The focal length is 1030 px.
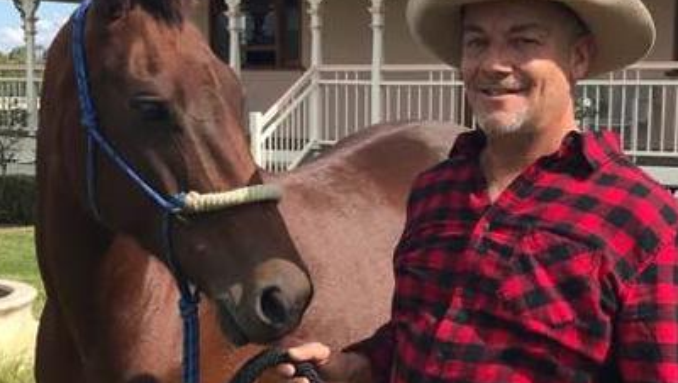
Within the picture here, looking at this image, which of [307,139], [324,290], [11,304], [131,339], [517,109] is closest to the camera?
[517,109]

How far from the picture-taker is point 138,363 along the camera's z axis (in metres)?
2.90

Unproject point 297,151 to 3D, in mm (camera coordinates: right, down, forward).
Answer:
(-591, -569, 14751)

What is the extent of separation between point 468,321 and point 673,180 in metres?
10.8

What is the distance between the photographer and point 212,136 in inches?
91.7

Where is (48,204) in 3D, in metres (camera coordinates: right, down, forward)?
(-0.79, 0.03, 2.85)

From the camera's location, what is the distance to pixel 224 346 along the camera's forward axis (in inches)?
121

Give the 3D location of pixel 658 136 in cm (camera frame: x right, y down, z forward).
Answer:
(409, -70, 1306)

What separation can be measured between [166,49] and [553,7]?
91cm

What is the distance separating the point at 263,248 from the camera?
7.40 feet

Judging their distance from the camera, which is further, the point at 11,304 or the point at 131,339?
the point at 11,304

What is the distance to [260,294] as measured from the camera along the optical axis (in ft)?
7.19

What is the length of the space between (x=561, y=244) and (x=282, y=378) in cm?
80

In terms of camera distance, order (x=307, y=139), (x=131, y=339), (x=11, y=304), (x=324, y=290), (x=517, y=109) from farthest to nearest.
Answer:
(x=307, y=139) → (x=11, y=304) → (x=324, y=290) → (x=131, y=339) → (x=517, y=109)

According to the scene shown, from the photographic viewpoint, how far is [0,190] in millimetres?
16267

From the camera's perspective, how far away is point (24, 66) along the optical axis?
63.6 ft

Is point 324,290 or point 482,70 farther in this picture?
point 324,290

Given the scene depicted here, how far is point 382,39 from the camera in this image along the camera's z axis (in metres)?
15.1

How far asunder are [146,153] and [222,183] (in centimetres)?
20

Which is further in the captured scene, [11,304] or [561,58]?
[11,304]

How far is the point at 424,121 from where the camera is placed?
16.5 ft

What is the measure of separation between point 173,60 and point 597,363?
1.17 metres

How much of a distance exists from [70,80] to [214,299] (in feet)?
2.44
